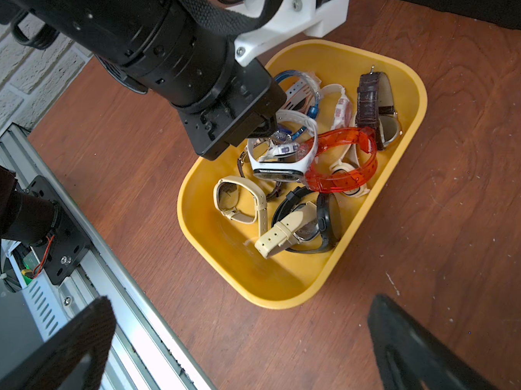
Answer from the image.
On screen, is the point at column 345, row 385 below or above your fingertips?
Below.
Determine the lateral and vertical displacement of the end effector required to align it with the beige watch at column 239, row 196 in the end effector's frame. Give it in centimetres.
Left 0.9 centimeters / down 8.7 centimeters.
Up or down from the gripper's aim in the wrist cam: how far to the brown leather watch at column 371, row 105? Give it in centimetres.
Up 2.6 centimeters.
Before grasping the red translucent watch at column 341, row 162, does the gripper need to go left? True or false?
False.
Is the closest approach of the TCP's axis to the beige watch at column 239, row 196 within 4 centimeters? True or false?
False.
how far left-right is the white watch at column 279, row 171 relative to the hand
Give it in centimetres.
Right 3.4 centimeters.
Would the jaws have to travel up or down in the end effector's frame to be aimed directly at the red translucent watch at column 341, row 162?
Down.
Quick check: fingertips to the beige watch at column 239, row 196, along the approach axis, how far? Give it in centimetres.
About 20.6 centimeters.
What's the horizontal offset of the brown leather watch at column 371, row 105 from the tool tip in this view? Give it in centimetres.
Right 11.7 centimeters.
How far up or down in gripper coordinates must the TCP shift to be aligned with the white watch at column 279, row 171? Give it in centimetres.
Down 3.6 centimeters.
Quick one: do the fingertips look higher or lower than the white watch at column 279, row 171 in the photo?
Lower.
